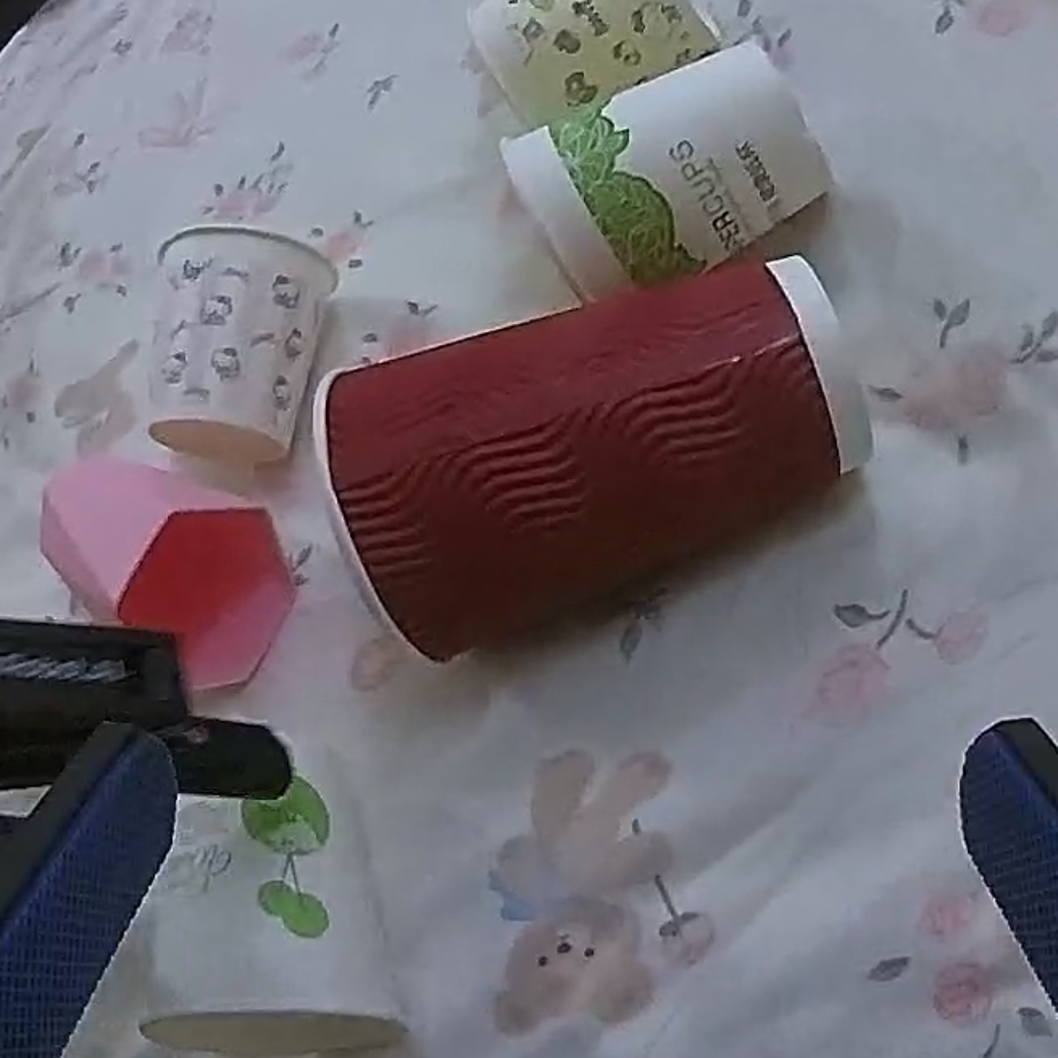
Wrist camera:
Prompt: how wide would u say the red ribbed cup @ <512, 476> is
Report lengths in centimetres.
Response: My estimate is 7.0 centimeters.

Prompt: Need the white cup @ <252, 294>'s length. Report lengths in centimetres.
Response: Roughly 8.2 centimeters.

Prompt: which is deeper the red ribbed cup @ <512, 476> or the white cup @ <252, 294>
Response: The white cup lies farther out.

